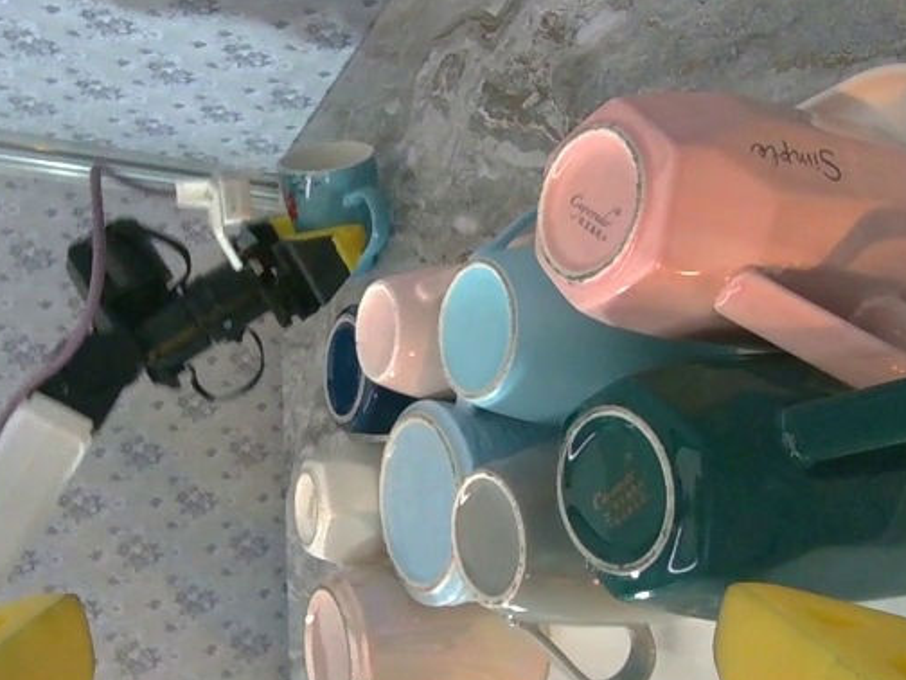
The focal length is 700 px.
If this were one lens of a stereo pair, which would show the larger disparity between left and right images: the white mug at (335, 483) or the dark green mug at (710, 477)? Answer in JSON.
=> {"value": "the dark green mug"}
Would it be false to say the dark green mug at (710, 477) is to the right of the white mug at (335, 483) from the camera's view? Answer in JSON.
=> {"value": "no"}
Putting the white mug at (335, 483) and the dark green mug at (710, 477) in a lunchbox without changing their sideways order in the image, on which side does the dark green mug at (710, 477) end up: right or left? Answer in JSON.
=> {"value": "right"}
